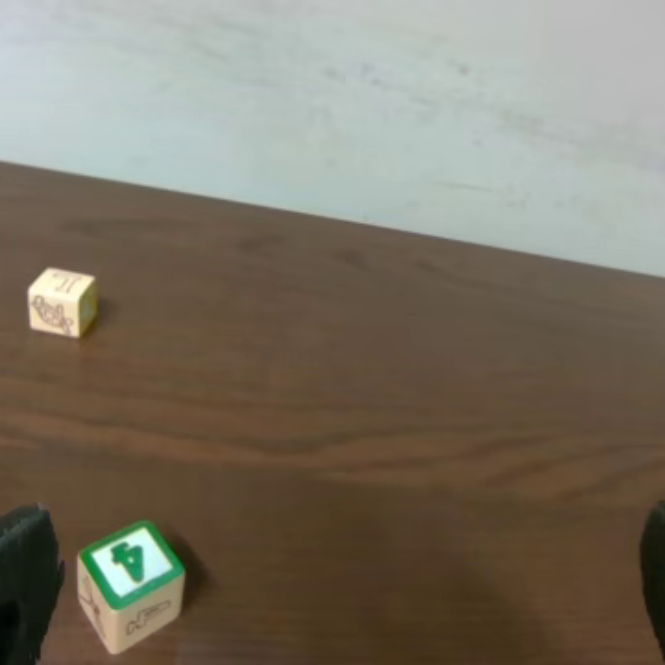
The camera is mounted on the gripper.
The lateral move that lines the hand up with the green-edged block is 7.7 cm left.
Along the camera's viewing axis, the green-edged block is 22.1 cm out.
